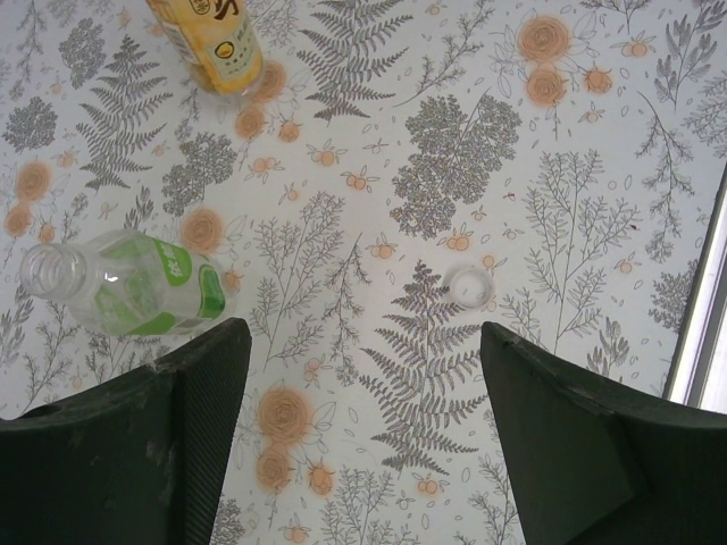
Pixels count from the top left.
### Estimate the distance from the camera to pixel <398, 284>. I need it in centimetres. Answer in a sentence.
It's 35 cm away.

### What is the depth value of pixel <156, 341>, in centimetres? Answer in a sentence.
That's 38 cm.

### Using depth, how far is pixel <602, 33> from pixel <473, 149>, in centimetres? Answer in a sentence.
I'd say 14 cm.

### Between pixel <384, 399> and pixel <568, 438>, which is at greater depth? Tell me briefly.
Pixel <384, 399>, by depth.

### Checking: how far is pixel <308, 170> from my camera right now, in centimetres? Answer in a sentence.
Its depth is about 38 cm.

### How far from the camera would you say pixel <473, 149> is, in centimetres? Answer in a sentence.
The camera is 35 cm from pixel <473, 149>.

